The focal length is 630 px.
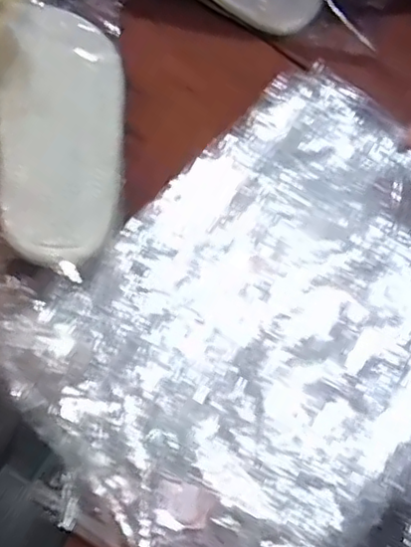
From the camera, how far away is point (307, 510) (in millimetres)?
488

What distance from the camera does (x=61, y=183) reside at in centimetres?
50.9

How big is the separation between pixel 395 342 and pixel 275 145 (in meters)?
0.21

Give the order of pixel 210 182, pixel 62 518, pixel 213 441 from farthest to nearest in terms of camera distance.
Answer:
pixel 210 182 > pixel 213 441 > pixel 62 518

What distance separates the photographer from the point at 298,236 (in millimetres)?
554

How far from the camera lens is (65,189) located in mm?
507

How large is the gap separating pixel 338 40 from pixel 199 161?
0.630 ft

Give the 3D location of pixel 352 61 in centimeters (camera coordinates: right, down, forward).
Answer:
(14.7, -21.2, 60.6)

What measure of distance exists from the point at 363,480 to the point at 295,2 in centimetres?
43.9

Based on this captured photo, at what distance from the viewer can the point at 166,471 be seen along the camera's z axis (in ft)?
1.62

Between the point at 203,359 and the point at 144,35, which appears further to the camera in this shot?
the point at 144,35

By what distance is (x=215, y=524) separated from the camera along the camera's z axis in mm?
482

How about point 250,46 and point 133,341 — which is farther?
point 250,46

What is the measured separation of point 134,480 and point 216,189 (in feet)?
0.82

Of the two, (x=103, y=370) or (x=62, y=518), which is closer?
(x=62, y=518)

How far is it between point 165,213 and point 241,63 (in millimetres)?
186

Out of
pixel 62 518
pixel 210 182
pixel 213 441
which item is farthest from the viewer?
pixel 210 182

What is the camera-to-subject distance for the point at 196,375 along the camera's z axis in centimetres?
52.4

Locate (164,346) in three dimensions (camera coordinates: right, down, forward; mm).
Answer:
(-33, 59, 530)

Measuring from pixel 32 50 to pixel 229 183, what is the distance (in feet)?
0.73

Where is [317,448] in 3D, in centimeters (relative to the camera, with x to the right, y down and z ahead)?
(8.7, 13.3, 50.3)

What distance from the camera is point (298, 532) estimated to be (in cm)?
48.2

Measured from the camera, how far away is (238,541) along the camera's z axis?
18.80 inches
